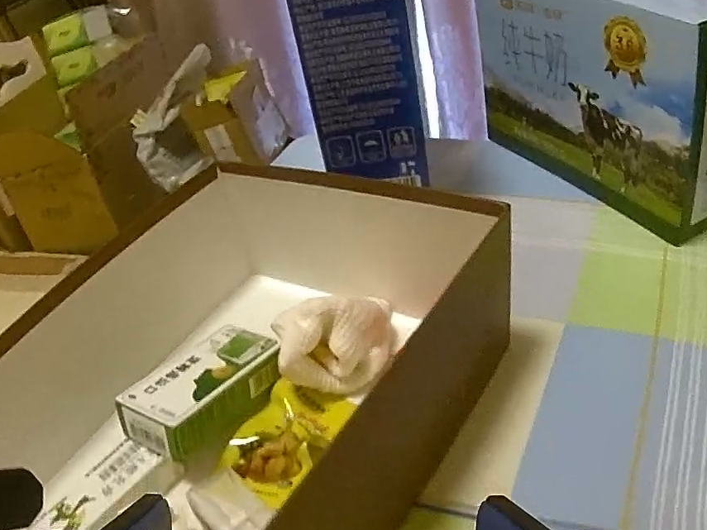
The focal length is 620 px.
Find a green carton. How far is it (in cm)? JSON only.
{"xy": [201, 403], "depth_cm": 36.6}
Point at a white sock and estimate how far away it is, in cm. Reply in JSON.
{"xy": [340, 341], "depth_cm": 39.4}
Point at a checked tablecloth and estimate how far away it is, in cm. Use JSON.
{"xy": [698, 405], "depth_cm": 33.8}
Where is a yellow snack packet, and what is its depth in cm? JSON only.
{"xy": [280, 447], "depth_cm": 36.7}
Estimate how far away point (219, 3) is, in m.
1.503
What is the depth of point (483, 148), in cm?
61.3
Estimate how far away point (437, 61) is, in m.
1.401
